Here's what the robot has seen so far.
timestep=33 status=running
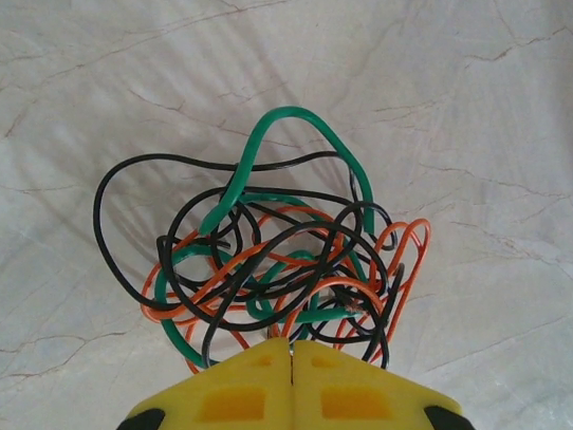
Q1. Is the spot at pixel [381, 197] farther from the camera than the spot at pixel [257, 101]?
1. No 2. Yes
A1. 2

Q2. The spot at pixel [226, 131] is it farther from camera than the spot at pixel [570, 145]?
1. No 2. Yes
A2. 1

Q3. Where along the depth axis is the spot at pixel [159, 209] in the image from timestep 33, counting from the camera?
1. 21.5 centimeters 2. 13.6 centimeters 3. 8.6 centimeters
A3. 2

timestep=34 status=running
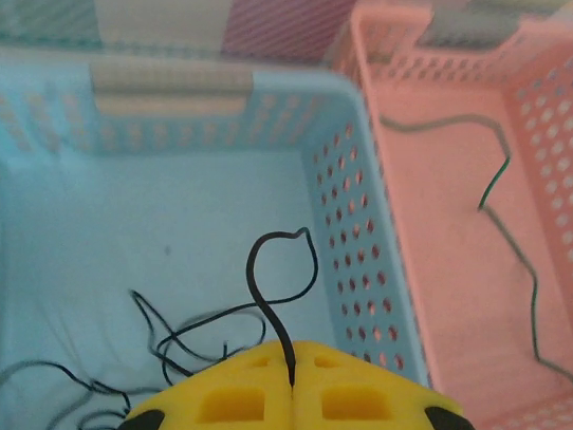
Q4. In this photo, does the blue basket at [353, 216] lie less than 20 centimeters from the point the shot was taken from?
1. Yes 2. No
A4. 2

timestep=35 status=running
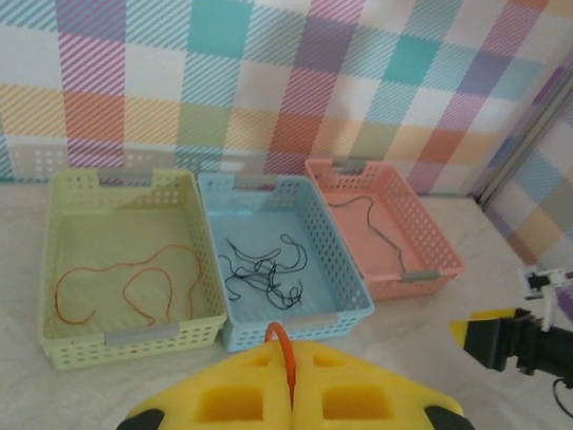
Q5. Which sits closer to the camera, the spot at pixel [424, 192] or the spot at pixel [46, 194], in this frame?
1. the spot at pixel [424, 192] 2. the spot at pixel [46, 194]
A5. 2

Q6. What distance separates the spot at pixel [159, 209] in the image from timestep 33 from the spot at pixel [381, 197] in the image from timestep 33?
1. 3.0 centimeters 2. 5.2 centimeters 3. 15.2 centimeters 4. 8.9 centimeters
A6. 4

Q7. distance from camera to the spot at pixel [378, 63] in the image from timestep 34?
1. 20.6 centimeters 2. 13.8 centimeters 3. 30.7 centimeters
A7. 3

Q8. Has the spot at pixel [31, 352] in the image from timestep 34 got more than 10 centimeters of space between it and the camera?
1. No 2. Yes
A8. 2

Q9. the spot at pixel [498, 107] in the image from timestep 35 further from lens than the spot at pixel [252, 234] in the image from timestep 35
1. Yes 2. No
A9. 1

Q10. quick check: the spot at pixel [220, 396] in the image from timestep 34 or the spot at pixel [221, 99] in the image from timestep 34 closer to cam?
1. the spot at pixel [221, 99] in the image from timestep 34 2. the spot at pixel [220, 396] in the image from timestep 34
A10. 2

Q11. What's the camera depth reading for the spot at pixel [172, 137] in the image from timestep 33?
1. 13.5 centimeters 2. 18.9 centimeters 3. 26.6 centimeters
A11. 1

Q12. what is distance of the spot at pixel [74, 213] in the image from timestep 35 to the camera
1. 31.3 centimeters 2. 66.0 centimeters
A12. 2

